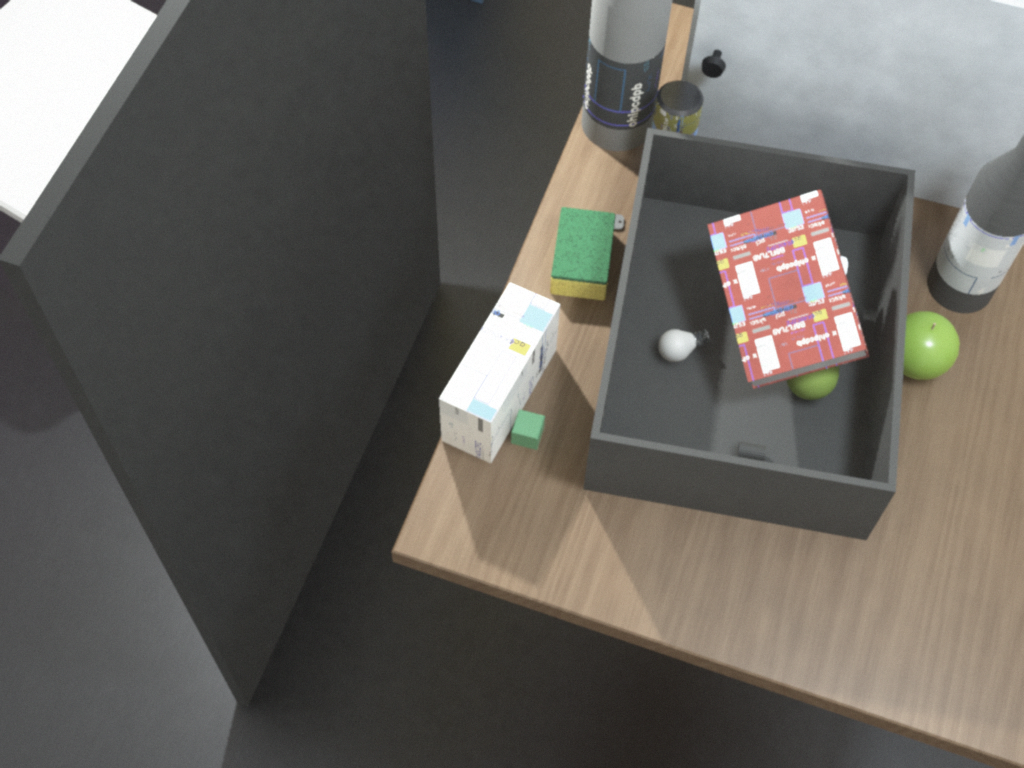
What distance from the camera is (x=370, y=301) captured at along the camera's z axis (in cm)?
220.1

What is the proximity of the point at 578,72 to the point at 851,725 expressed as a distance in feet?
4.701

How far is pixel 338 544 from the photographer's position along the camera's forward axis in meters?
2.373

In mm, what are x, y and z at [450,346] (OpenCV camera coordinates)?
(-114, -69, 2570)

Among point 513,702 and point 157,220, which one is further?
point 513,702

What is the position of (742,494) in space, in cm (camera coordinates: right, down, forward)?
(23.5, 11.2, 141.3)

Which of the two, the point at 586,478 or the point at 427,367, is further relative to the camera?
the point at 427,367

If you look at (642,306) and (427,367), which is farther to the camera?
(427,367)

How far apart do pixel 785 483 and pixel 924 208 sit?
18.83 inches

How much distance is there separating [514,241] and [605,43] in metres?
1.146

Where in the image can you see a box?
(499, 372)

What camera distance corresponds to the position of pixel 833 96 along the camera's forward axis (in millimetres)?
1569

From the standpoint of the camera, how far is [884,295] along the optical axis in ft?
5.093

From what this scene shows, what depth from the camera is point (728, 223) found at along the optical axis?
1.485 metres

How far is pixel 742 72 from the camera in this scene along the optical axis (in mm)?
1580

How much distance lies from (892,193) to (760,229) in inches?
7.84

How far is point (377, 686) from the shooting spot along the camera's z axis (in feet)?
7.389

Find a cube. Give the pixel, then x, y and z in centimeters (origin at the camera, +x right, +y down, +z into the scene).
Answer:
(527, 429), at (1.6, 4.8, 147.6)

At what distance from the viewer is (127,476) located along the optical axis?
149.2cm
